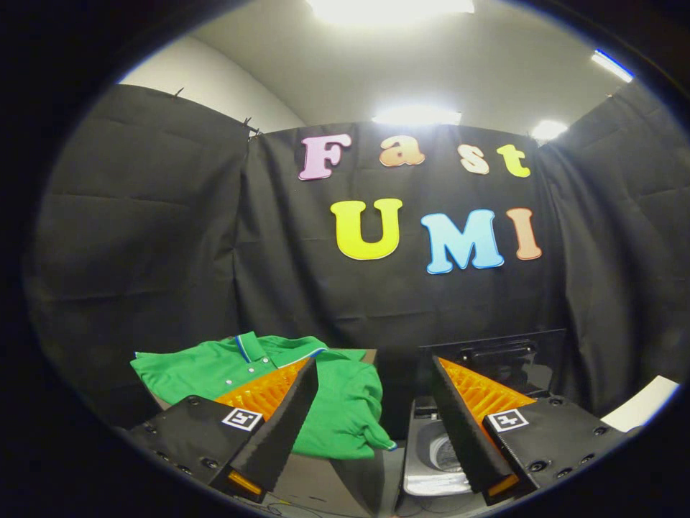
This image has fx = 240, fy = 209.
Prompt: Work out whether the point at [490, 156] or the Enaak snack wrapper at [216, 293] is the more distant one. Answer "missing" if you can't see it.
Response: missing

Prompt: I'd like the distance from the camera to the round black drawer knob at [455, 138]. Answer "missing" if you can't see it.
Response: missing

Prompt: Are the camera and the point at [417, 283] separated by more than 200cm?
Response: No.

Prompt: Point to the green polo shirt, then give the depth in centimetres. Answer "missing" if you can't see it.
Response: [338, 403], 23.8cm

